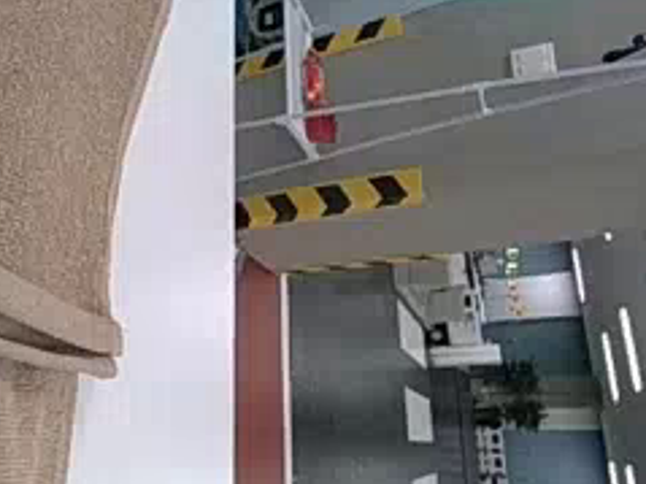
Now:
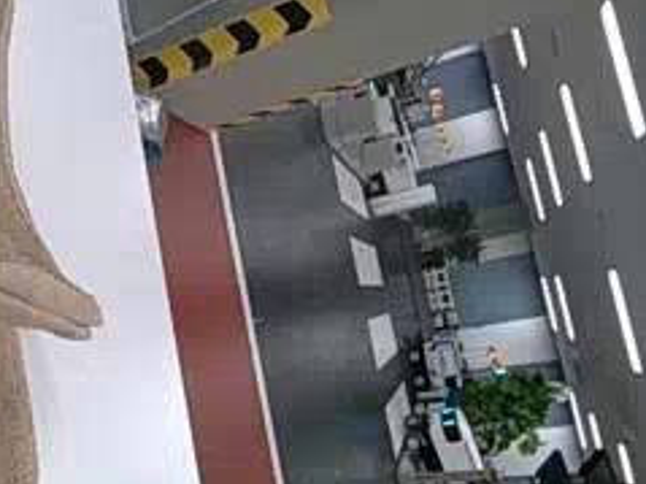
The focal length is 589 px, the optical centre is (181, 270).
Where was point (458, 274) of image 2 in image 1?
[514, 439]
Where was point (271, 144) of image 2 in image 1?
[338, 286]
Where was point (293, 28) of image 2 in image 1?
[385, 201]
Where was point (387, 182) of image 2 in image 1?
[451, 333]
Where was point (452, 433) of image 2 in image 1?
out of view
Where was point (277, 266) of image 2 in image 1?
[325, 416]
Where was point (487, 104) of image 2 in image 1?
[564, 266]
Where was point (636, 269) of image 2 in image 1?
out of view
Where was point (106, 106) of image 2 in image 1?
[201, 463]
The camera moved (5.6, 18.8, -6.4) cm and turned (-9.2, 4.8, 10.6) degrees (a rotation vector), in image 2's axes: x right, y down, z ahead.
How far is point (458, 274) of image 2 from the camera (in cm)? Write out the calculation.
In image 1: (514, 439)
Lens distortion: small
Corrected for the turn = (514, 439) rotated by (9.2, -4.8, -10.6) degrees = (460, 281)
Parallax in y = 281 - 274 = 7 px, too small to triangulate
Depth ≈ 1352.6 cm
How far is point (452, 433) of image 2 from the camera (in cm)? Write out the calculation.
In image 1: out of view, so can't triangulate
Depth ≈ 656.1 cm
